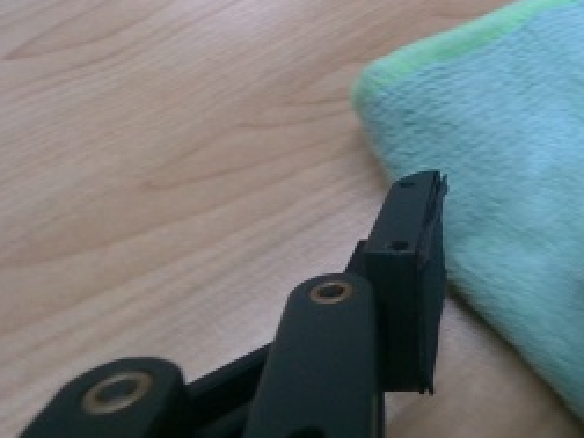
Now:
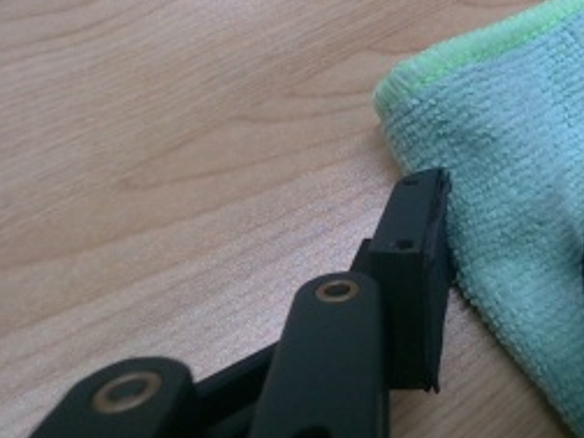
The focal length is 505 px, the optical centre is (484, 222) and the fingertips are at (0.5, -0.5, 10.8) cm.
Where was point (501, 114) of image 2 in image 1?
[461, 106]
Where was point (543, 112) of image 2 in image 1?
[504, 102]
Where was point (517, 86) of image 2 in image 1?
[479, 81]
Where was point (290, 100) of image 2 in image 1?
[287, 108]
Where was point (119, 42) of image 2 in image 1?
[139, 66]
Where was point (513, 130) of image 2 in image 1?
[472, 120]
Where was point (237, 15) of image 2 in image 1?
[240, 36]
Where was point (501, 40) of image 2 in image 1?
[464, 41]
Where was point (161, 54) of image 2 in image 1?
[175, 74]
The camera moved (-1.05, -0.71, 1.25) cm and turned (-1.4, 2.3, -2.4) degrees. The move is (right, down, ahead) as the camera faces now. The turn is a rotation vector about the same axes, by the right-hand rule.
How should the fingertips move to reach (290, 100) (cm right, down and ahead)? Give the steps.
In image 1: (287, 108)
Lens distortion: small
Corrected for the turn = (287, 108) rotated by (1.4, -2.3, 2.4) degrees = (267, 84)
Disparity in x = 267 - 290 = -23 px
Pixels from centre = 267 - 484 = -217 px
Depth = (focal length * move right - pixels from centre * move ahead) / disparity = (505 * (-1.05) - (-217) * 1.25) / (-23) = (-530.25 - (-271.25)) / (-23) = -259 / (-23) = 11.3 cm
Right of the camera = (x - centre x) * depth / focal length = (290 - 484) * 11.3 / 505 = -4.3 cm
Down from the camera = (y - centre y) * depth / focal length = (100 - 222) * 11.3 / 505 = -2.7 cm
Offset = (right, down, depth) - fingertips = (-4.3, -2.7, 11.3) - (0.5, -0.5, 10.8) = (-4.8, -2.2, 0.5) cm
Between the fingers? no
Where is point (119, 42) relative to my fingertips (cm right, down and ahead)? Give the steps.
In image 1: (139, 66)
Lens distortion: small
Corrected for the turn = (139, 66) rotated by (1.4, -2.3, 2.4) degrees = (113, 32)
Disparity in y = 32 - 42 = -10 px
Pixels from centre = 32 - 222 = -190 px
Depth = (focal length * move down - pixels from centre * move ahead) / disparity = (505 * (-0.71) - (-190) * 1.25) / (-10) = (-358.55 - (-237.5)) / (-10) = -121.05 / (-10) = 12.1 cm
Right of the camera ≈ -8.9 cm
Down from the camera ≈ -4.4 cm
Offset = (right, down, depth) - fingertips = (-8.9, -4.4, 12.1) - (0.5, -0.5, 10.8) = (-9.4, -3.9, 1.3) cm
Between the fingers? no
